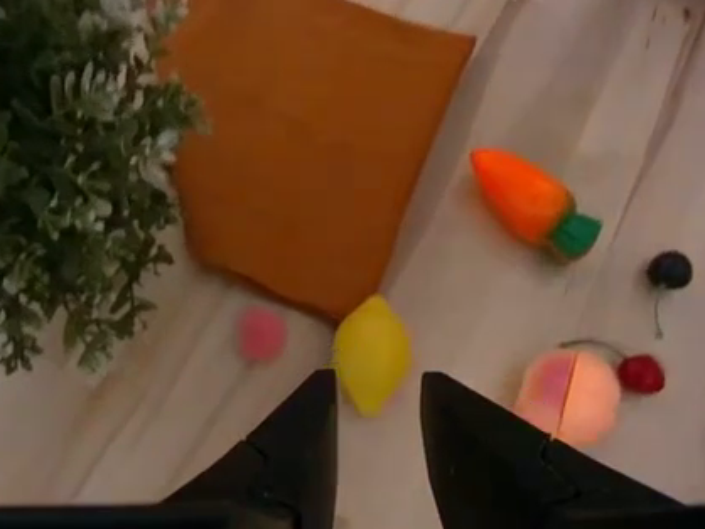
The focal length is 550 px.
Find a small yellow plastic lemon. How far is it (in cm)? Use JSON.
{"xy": [371, 351], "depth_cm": 28.9}
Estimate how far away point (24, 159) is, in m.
0.162
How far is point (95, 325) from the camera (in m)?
0.209
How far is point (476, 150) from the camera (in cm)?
35.0
